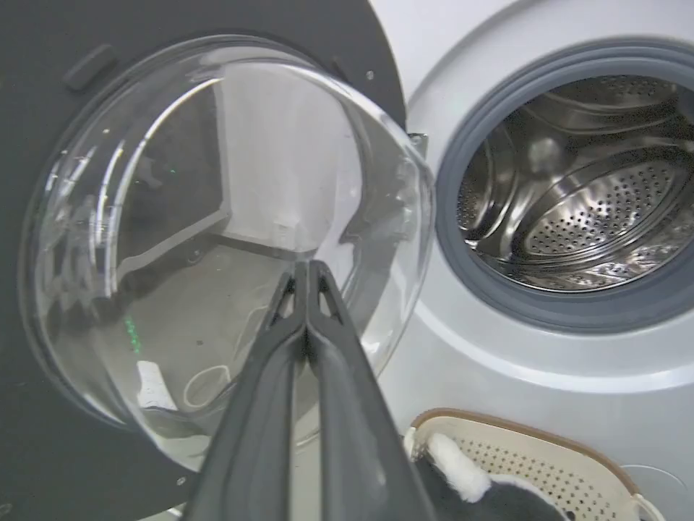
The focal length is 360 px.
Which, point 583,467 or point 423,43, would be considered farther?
point 583,467

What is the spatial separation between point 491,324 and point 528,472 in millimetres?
241

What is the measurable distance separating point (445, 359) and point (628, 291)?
0.810 feet

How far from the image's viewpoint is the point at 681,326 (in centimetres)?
43.2

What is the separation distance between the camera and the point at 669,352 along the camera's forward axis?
1.463 ft

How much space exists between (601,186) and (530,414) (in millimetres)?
439

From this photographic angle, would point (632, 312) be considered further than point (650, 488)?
No

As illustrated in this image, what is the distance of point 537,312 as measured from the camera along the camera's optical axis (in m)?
0.49

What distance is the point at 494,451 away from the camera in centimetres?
55.3

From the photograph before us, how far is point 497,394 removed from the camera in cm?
53.6

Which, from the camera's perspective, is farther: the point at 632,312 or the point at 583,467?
the point at 583,467

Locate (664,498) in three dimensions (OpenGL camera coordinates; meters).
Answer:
(0.455, -0.341, -0.518)

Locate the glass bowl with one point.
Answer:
[202,218]

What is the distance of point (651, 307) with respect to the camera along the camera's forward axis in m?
0.43

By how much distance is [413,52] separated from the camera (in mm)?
385

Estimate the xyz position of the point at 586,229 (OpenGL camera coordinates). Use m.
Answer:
(0.457, 0.059, -0.706)

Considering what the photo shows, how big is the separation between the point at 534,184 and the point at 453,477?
563 mm

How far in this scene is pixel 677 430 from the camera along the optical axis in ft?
1.53
